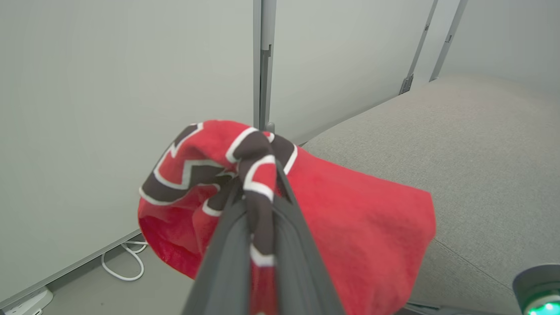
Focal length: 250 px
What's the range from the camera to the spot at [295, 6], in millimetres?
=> 675
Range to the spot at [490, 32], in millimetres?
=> 1109
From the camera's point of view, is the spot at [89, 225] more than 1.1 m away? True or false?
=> false
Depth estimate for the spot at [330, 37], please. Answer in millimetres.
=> 838
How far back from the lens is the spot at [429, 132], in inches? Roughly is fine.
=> 23
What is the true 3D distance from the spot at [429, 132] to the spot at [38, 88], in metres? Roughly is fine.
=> 0.80
